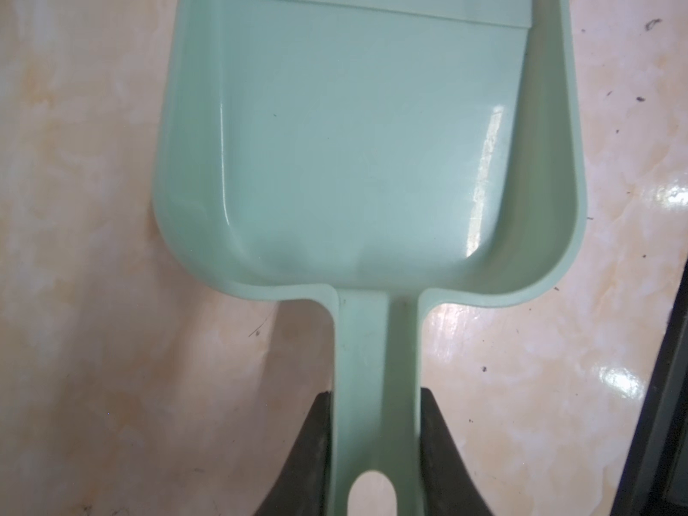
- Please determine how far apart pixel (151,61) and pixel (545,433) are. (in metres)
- 0.233 m.
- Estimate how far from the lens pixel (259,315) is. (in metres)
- 0.129 m.
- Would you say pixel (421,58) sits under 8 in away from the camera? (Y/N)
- Y.
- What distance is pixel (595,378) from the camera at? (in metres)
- 0.133 m.
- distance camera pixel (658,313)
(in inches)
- 5.1 in.
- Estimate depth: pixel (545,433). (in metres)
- 0.136 m.
